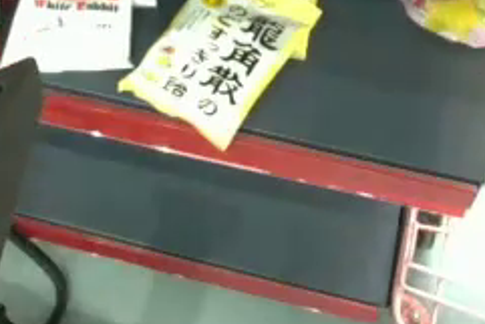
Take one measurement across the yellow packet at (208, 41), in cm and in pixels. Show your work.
Physical size ≈ 12.0 cm
Opposite edges: (176, 18), (266, 83)
Apparent size = √((266 − 176)² + (83 − 18)²) = 111 px
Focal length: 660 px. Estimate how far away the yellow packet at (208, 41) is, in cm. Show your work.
Distance = focal length × physical size / apparent size = 660 × 12.0 / 111 = 71.4 cm
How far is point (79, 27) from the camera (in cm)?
68.8
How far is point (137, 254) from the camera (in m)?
1.03
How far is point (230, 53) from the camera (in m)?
0.68
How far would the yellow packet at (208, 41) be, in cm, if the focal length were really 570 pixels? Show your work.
Distance = focal length × physical size / apparent size = 570 × 12.0 / 111 = 61.6 cm
